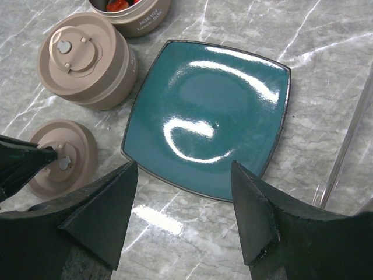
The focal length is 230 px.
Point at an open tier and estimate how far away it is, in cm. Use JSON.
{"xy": [132, 11], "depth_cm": 29.9}
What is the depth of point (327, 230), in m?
0.046
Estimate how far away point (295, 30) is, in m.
0.298
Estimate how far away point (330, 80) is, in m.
0.276
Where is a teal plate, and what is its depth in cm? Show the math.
Pixel: (209, 110)
Edges: (181, 188), (233, 48)
Apparent span = √((233 − 181)² + (188 − 48)²) = 149 px
Physical span ≈ 18.7 cm
Distance = focal length × physical span ÷ apparent span = 230 × 18.7 ÷ 149 = 28.9 cm
